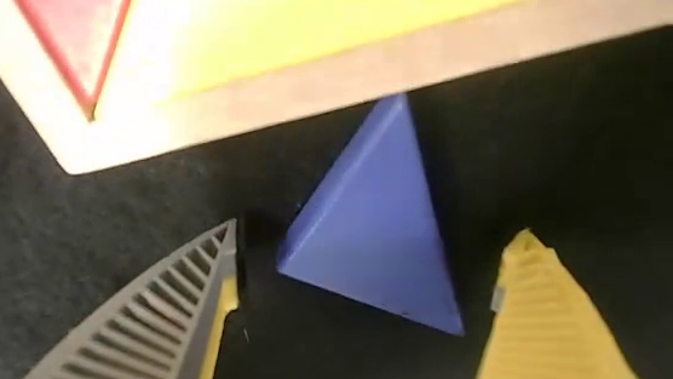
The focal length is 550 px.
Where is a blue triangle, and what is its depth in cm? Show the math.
Location: (362, 241)
Edges: (279, 250), (434, 213)
Apparent size = √((434 - 279)² + (250 - 213)²) = 159 px
True size ≈ 3.4 cm
Distance = focal length · true size / apparent size = 550 · 3.4 / 159 = 11.8 cm
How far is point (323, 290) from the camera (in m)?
0.13
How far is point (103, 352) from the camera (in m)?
0.09
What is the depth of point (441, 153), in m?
0.10
